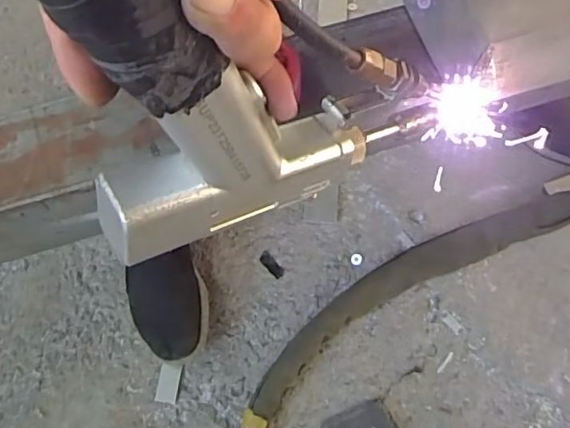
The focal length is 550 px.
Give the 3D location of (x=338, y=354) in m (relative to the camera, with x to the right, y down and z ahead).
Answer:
(0.073, 0.194, 0.756)

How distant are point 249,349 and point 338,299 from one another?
0.462 ft

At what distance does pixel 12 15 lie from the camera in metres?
1.00

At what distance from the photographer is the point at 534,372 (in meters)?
0.74

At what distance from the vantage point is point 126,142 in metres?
0.38

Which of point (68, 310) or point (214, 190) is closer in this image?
point (214, 190)

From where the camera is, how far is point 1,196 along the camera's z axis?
0.36 meters

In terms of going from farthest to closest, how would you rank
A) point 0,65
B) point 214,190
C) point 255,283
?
point 0,65, point 255,283, point 214,190

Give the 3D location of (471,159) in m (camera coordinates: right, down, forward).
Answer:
(0.284, -0.083, 0.836)

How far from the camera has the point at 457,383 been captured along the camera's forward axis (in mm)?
739

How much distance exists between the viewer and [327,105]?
0.29 m

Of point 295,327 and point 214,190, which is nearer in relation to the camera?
point 214,190

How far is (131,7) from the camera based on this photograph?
5.99 inches

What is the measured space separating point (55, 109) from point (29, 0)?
0.77 m

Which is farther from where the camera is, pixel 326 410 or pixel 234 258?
pixel 234 258

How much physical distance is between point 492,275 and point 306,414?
325 millimetres

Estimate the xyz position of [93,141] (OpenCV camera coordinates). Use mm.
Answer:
(-132, -50, 380)

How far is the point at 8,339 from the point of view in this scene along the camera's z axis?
773mm

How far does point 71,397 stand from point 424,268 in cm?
51.0

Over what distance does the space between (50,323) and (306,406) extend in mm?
380

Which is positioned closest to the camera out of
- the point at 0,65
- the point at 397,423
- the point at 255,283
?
the point at 397,423

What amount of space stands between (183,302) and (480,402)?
1.374 feet

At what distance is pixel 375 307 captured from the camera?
769 millimetres
